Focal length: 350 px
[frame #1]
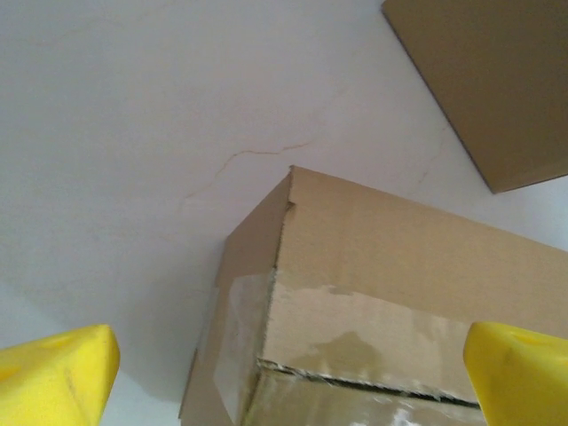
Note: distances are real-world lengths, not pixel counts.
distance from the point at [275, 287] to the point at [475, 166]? 33.3 centimetres
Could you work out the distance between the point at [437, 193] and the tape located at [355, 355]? 27.0 centimetres
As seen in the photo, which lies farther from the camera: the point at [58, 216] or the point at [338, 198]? the point at [58, 216]
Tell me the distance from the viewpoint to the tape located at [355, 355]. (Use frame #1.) 11.2 centimetres
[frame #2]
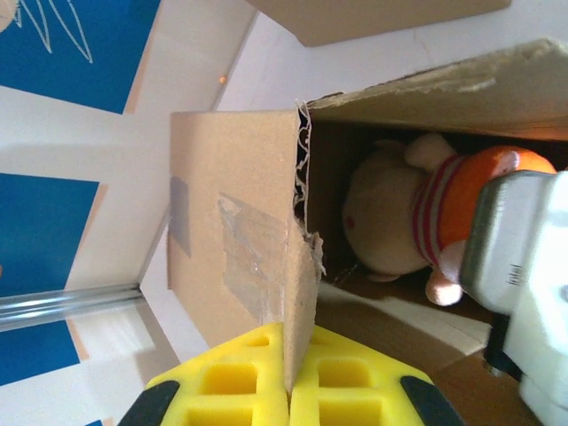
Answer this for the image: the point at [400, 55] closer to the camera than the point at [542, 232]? nope
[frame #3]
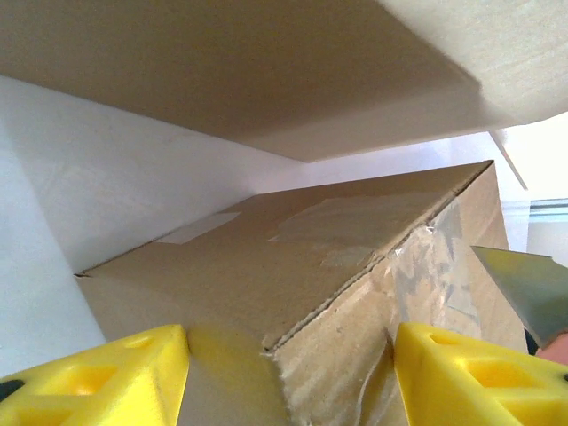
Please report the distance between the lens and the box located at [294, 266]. 9.6 centimetres
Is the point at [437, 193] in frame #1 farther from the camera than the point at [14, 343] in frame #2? nope
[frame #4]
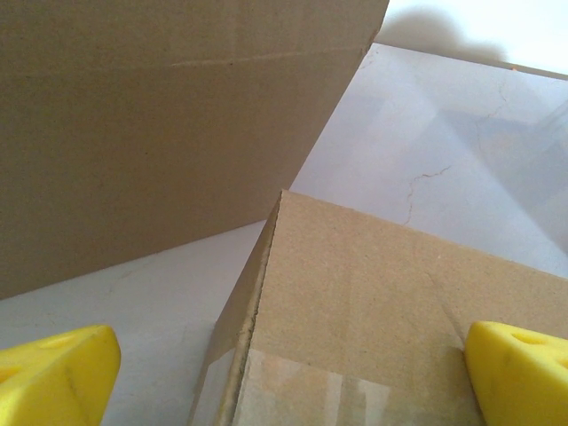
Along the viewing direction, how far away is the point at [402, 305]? 9.9 centimetres
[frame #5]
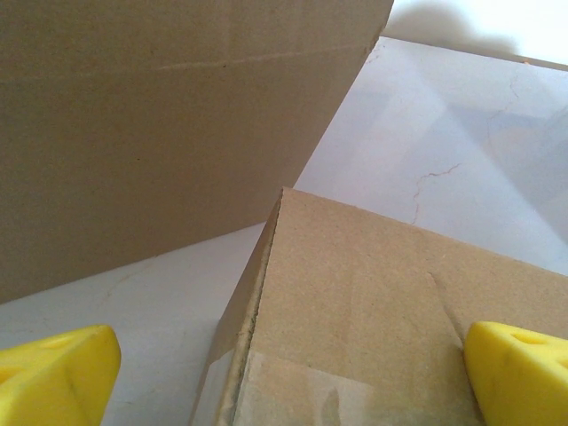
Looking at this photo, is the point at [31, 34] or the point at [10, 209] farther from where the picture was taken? the point at [10, 209]
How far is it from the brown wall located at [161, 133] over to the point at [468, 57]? 53.1 centimetres
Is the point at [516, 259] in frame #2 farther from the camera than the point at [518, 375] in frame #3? yep
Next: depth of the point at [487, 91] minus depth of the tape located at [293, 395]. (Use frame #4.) 42.9 centimetres
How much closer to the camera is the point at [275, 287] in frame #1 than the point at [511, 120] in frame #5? 34.6 centimetres
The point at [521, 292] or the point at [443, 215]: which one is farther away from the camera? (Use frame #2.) the point at [443, 215]
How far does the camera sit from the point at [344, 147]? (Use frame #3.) 24.2 centimetres
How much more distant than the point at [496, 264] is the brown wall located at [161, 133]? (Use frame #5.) 2.2 centimetres
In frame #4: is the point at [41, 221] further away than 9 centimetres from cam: yep
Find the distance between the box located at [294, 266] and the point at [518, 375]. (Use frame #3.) 5.4 centimetres
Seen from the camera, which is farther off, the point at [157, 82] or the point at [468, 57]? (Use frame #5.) the point at [468, 57]
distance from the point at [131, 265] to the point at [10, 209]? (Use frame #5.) 10.4 centimetres
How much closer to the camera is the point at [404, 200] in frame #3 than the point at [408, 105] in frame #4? 30.8 centimetres
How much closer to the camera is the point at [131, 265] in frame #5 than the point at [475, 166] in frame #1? 13.0 centimetres
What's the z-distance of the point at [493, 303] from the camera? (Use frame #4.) 10.9 centimetres
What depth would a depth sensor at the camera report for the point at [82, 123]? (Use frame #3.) 18.8 centimetres
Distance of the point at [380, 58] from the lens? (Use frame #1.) 35.5 centimetres
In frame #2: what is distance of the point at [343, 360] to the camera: 7.1 centimetres
